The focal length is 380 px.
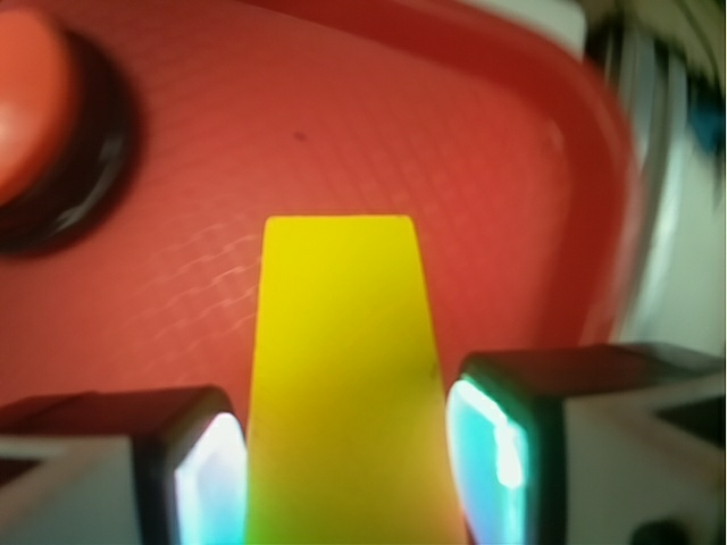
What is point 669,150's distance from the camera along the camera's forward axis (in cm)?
15.4

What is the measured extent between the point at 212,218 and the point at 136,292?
3.9cm

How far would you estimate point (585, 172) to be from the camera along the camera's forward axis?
145mm

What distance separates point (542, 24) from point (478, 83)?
4.7cm

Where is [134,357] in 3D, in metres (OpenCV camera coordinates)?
(-0.077, 0.029, 0.134)

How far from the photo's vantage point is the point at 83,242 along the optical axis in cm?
13.5

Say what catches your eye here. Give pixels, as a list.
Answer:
- tall wedge [342, 376]

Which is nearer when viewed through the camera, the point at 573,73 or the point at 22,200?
the point at 22,200

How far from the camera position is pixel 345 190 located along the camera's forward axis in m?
0.143

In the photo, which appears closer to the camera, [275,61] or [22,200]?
[22,200]

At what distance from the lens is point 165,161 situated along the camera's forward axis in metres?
0.140

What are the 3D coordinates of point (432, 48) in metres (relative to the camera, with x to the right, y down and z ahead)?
(0.035, -0.093, 0.147)

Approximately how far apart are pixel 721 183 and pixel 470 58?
0.141m

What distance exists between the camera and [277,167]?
142 millimetres

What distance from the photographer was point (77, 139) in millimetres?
118

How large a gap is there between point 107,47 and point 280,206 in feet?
0.325

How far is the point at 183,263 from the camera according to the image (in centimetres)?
13.7
